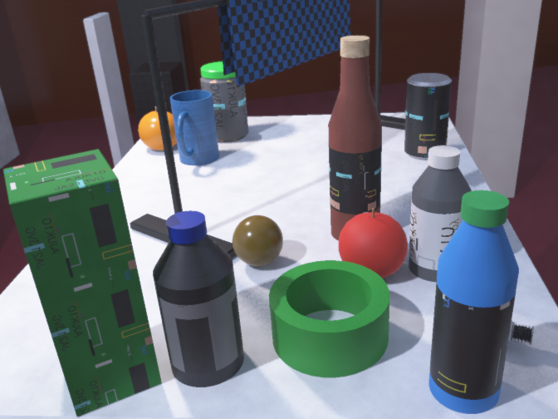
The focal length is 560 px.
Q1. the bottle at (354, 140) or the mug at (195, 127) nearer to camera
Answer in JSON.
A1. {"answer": "bottle"}

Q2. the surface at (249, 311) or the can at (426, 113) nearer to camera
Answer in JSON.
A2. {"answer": "surface at (249, 311)"}

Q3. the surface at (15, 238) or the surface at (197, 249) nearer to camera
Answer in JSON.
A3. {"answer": "surface at (197, 249)"}

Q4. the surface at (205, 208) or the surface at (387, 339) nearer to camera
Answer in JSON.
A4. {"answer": "surface at (387, 339)"}

